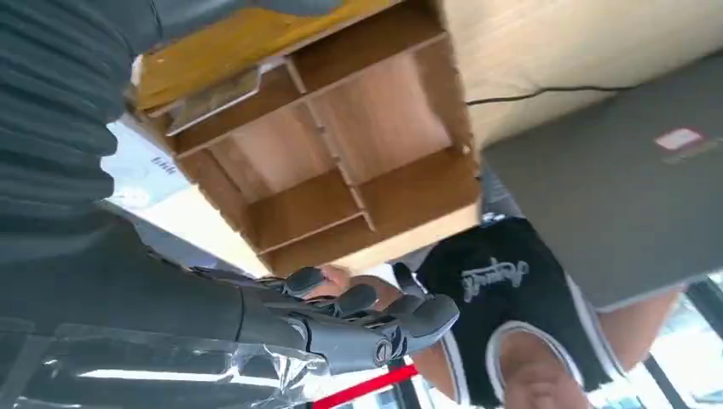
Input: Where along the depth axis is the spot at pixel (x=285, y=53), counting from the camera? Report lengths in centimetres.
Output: The spot at pixel (x=285, y=53) sits about 22.8 centimetres away.
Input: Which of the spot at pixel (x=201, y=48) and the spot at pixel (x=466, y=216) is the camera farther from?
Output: The spot at pixel (x=466, y=216), I'd say.
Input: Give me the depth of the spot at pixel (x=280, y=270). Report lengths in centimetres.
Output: 32.8 centimetres.
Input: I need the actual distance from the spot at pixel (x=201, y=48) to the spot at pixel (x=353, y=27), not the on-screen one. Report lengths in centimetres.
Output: Just about 10.4 centimetres.
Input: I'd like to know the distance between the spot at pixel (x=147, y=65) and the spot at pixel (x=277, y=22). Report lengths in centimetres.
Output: About 9.9 centimetres.
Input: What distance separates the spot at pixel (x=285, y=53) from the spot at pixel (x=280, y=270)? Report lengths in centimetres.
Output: ~18.3 centimetres
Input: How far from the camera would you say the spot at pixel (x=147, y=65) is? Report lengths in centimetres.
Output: Depth: 25.2 centimetres.
